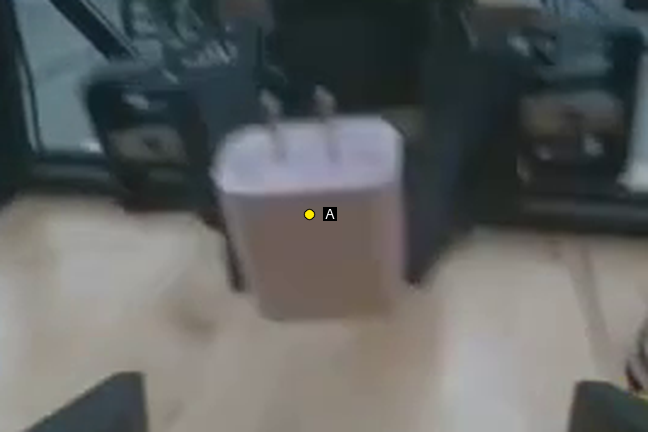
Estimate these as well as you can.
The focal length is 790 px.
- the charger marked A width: 1.7 inches.
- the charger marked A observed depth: 7.3 inches.
